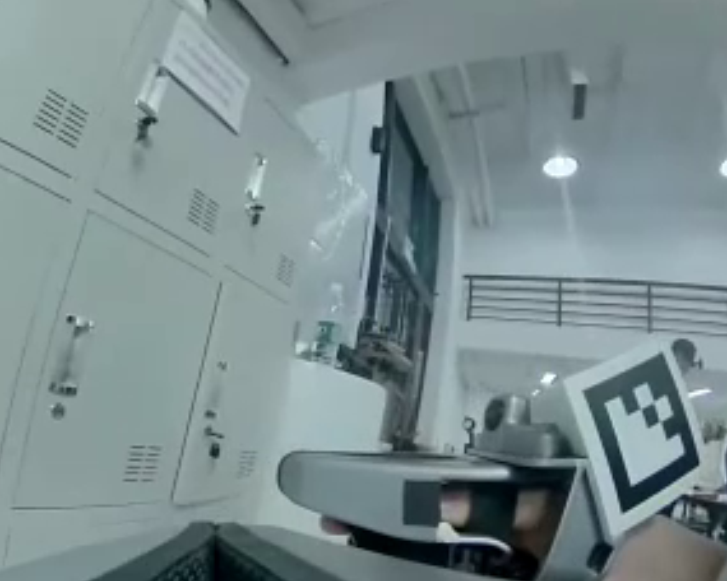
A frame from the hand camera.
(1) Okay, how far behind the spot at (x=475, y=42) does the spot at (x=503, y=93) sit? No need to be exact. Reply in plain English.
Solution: About 3.4 m further away.
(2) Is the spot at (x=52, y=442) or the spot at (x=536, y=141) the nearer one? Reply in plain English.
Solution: The spot at (x=52, y=442), I think.
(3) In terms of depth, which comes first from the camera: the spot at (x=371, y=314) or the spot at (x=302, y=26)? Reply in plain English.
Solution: The spot at (x=302, y=26) is nearer.
